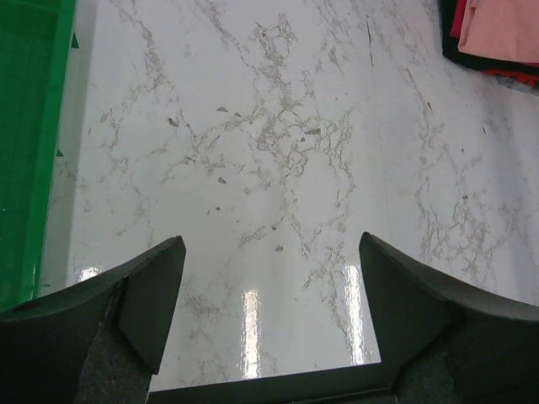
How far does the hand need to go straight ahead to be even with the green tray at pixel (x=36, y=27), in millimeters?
284 millimeters
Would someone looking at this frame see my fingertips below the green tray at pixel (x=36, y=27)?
yes
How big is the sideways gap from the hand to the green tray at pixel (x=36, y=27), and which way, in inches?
left 9.8 inches
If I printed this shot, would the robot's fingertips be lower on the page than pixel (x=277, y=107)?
yes
